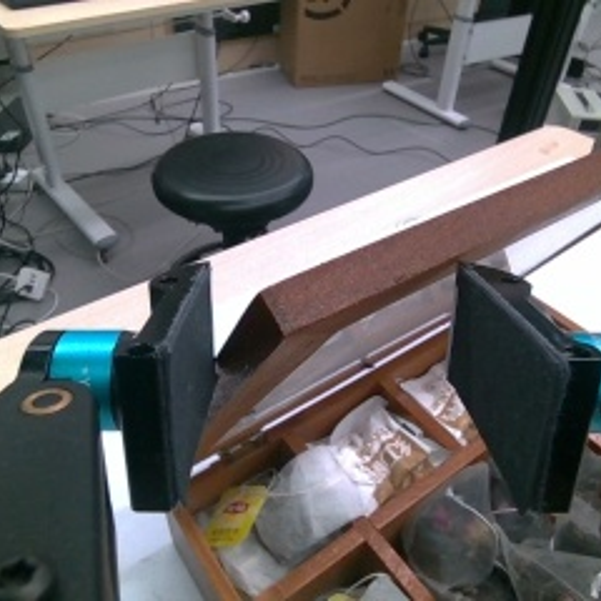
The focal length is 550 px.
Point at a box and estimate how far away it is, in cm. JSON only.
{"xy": [341, 33], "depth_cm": 247.0}
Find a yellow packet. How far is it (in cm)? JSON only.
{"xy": [229, 529], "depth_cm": 24.0}
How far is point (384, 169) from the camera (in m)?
2.013
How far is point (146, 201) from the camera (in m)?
1.790
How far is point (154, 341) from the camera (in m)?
0.079
